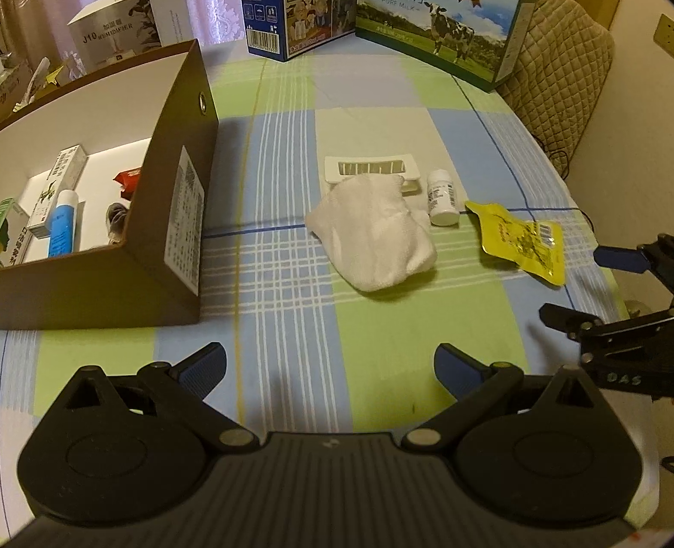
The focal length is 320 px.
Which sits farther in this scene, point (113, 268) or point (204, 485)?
point (113, 268)

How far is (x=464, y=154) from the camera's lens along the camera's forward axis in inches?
12.99

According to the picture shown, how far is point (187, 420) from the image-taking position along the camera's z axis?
64mm

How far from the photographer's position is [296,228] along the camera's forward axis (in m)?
0.276

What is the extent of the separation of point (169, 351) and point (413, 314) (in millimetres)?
191

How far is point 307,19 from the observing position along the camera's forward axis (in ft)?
1.264

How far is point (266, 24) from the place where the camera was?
370 mm

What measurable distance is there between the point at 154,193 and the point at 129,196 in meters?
0.134

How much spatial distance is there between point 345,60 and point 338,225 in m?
0.354

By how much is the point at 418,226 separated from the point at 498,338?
0.113m

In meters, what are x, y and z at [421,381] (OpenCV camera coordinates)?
(0.061, 0.077, 0.217)

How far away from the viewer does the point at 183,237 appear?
0.689 ft

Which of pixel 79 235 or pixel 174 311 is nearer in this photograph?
pixel 174 311

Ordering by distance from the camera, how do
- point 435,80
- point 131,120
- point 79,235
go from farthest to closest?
1. point 435,80
2. point 131,120
3. point 79,235

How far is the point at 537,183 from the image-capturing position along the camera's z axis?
31.8cm

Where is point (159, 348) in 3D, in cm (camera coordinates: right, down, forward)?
(-13.9, 5.9, 21.9)

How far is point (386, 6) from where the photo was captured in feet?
1.285

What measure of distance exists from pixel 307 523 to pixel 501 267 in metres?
0.276

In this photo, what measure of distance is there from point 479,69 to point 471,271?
13.73 inches

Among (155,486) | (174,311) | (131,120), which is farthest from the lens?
(131,120)

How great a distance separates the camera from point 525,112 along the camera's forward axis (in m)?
0.607

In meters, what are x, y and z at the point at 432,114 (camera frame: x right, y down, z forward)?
(0.124, -0.205, 0.364)

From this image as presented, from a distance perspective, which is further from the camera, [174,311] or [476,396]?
[174,311]
